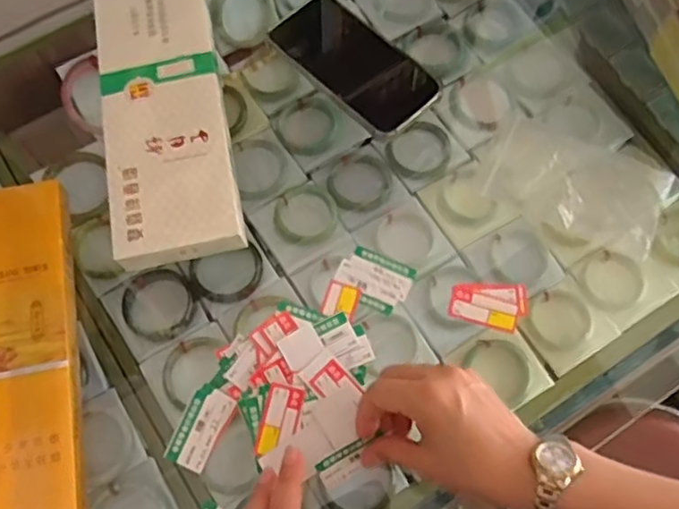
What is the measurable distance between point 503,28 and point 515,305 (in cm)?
36.6

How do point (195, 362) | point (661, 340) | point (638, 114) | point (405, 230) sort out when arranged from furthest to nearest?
1. point (638, 114)
2. point (405, 230)
3. point (195, 362)
4. point (661, 340)

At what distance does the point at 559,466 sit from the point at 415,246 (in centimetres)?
30.1

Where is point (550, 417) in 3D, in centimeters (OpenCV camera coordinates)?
(16.0, 12.4, 48.2)

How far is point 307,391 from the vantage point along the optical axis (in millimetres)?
463

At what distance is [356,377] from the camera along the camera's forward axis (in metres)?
0.477

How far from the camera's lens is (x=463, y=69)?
69.8 cm

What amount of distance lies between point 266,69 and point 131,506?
45.6 cm

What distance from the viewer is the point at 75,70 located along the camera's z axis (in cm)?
64.2

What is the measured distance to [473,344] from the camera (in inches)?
23.61

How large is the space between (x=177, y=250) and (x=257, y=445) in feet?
0.535

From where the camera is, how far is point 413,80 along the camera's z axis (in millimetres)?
564

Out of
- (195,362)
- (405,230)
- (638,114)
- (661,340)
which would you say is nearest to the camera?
(661,340)

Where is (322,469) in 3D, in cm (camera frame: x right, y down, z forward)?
(-1.2, 15.0, 43.8)

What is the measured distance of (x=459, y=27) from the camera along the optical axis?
715mm

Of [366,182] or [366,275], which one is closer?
[366,275]

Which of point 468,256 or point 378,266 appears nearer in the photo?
point 378,266

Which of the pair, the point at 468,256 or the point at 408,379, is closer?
the point at 408,379

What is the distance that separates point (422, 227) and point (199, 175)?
23.9 centimetres

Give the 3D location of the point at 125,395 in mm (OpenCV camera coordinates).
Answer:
(-200, 132, 582)

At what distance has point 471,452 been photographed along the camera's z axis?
1.232 feet

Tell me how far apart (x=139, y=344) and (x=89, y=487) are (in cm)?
13.5

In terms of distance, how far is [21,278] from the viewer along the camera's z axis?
0.479 m
